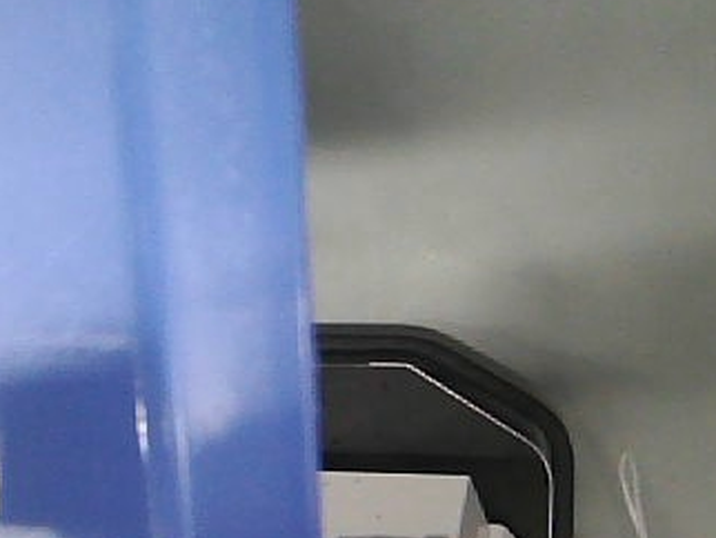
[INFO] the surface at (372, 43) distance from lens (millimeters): 1437
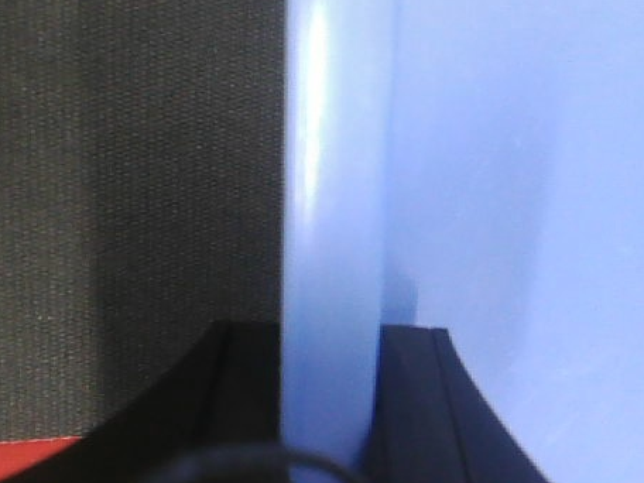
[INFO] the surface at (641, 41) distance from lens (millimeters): 117
